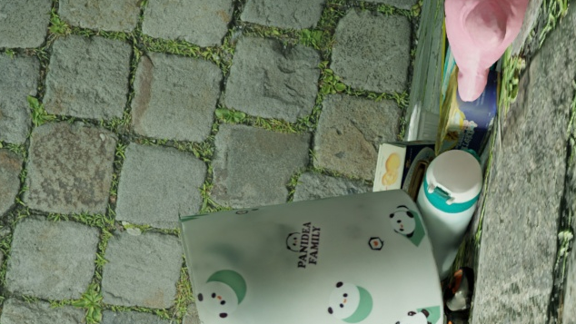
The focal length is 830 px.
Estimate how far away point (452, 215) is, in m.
0.920
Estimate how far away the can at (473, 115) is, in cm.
92.0
